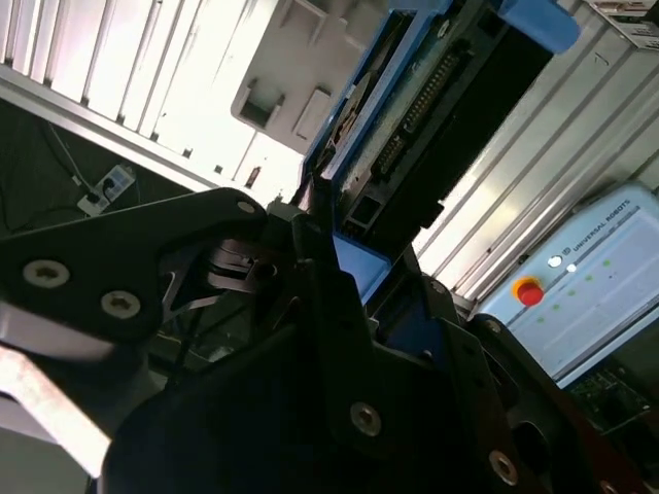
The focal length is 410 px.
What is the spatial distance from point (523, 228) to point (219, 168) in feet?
1.293

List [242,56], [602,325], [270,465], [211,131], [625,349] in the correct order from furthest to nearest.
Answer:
1. [625,349]
2. [602,325]
3. [211,131]
4. [242,56]
5. [270,465]

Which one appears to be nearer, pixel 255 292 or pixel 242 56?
pixel 255 292

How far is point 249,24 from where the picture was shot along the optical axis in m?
0.409

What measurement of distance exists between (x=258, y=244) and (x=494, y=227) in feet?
1.588

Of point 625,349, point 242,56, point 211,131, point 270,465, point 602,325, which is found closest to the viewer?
point 270,465

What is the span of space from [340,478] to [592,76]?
1.695 feet

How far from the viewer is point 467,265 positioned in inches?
22.05

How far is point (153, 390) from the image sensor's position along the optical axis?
0.068m

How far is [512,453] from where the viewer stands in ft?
0.235

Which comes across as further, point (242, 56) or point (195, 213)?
point (242, 56)

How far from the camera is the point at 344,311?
0.085 metres

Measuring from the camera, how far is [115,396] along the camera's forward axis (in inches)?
2.50

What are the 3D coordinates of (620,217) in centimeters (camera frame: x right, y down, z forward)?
(34.8, -3.3, 48.0)

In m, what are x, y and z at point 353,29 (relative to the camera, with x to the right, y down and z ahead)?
(0.026, -0.214, 0.402)

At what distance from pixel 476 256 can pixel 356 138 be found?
0.453 m

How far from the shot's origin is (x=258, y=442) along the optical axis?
0.061 metres

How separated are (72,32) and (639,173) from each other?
659mm

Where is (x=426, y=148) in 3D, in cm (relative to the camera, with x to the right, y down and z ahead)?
(2.8, -2.7, 11.6)

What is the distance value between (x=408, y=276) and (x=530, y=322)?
1.696ft

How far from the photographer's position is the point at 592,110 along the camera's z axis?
453 mm

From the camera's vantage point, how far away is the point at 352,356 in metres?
0.074

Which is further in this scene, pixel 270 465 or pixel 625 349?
pixel 625 349
